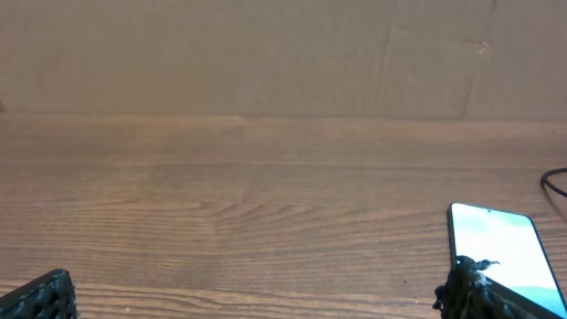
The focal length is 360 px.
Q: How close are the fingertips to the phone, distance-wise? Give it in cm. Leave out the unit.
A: 34.2
